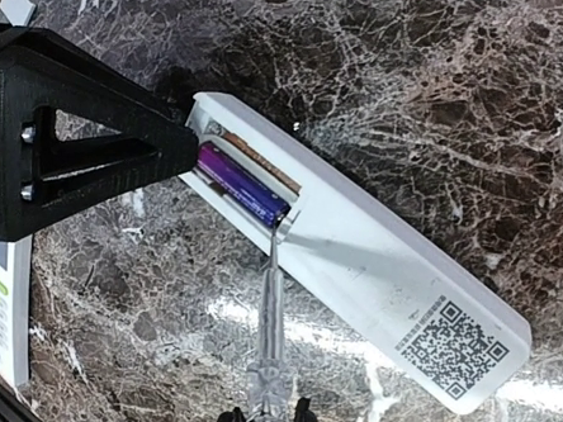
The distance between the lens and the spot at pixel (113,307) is 22.3 cm.
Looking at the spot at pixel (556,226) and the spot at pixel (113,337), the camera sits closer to the spot at pixel (556,226).
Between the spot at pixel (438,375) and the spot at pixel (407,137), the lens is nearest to the spot at pixel (438,375).
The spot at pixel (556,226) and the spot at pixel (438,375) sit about 6.3 cm from each other.
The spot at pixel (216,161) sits 16.1 cm from the camera.
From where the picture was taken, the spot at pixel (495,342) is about 11.7 cm away.
